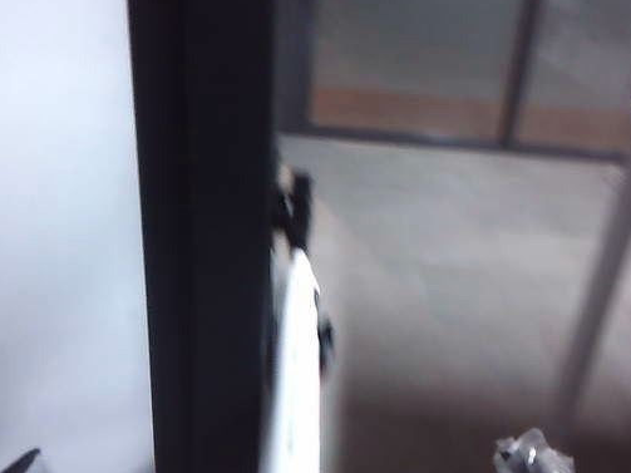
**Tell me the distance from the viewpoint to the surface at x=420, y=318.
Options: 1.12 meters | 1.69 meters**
1.69 meters

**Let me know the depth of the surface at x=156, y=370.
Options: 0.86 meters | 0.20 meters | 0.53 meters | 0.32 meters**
0.20 meters

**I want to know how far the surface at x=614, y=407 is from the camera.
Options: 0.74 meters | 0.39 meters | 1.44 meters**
1.44 meters

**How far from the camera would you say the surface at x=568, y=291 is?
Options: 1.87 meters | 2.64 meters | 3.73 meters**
1.87 meters

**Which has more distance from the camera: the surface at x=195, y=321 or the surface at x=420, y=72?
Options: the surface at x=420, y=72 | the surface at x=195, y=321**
the surface at x=420, y=72

